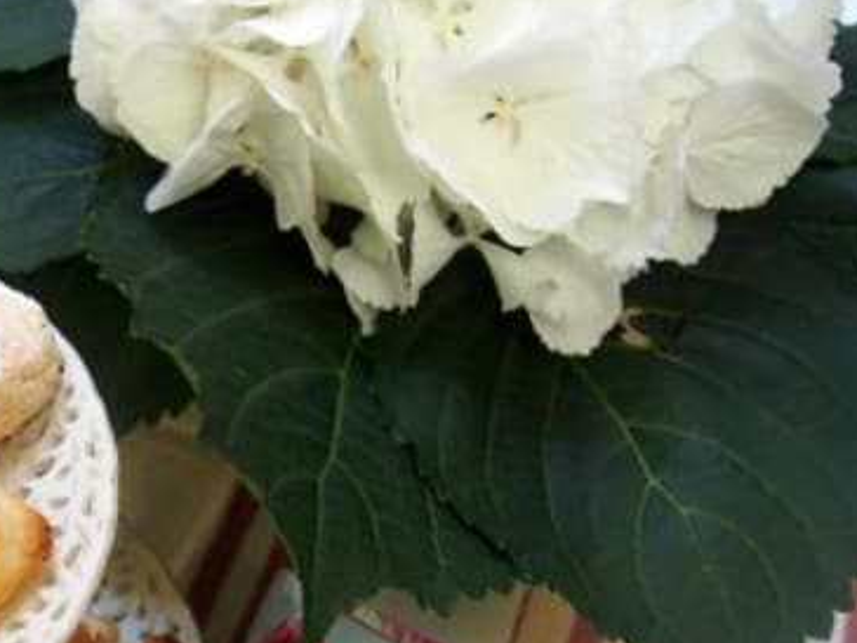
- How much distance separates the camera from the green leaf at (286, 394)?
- 43.9 cm
